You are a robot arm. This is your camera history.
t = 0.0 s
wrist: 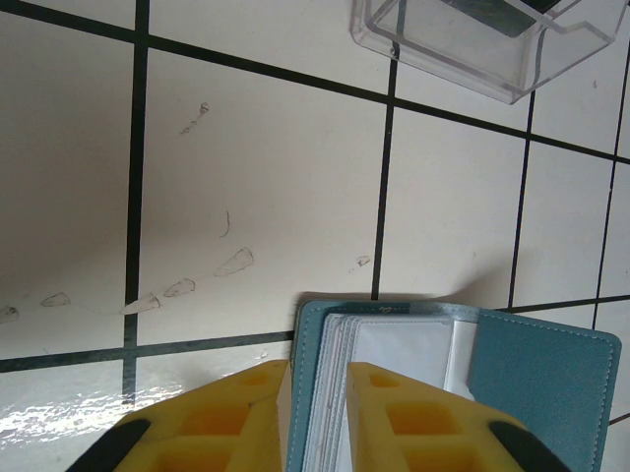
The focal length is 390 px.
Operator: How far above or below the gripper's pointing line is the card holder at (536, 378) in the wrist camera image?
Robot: down: 6.3 centimetres
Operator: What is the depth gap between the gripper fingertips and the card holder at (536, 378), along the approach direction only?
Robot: approx. 6.1 centimetres
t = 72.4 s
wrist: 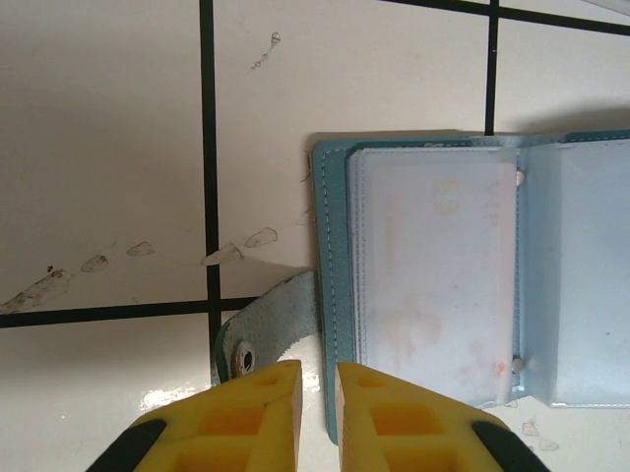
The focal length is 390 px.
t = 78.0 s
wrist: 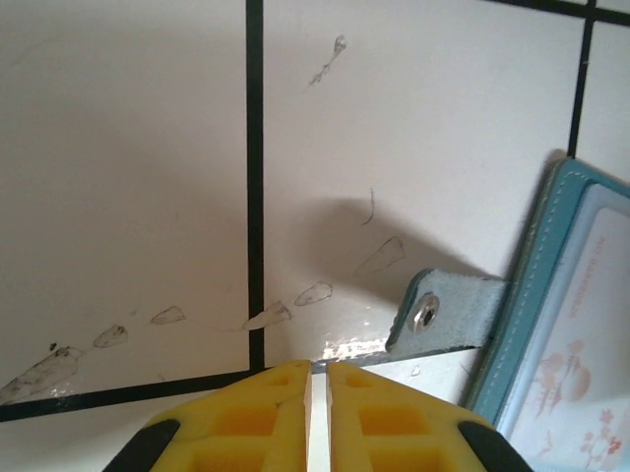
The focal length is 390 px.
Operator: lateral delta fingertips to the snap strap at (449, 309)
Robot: right: 3.8 centimetres
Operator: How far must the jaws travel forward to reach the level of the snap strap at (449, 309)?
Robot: approx. 2.4 centimetres
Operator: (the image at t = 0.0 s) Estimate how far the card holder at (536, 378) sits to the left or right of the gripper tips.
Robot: right: 10.0 centimetres
